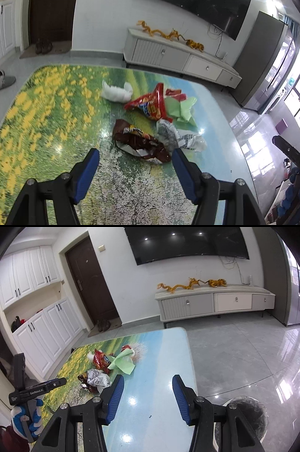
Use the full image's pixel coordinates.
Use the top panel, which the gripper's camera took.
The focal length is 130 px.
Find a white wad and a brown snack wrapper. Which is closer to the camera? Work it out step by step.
White wad: at (116, 94), depth ~ 24.5 cm
Brown snack wrapper: at (140, 142), depth ~ 18.8 cm
Comparison: 18.8 < 24.5
Answer: brown snack wrapper
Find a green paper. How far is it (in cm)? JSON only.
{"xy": [183, 108], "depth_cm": 24.7}
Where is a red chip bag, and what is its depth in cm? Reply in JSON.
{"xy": [150, 106], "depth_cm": 22.0}
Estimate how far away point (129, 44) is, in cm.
110.3
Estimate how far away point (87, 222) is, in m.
0.114
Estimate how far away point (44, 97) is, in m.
0.225
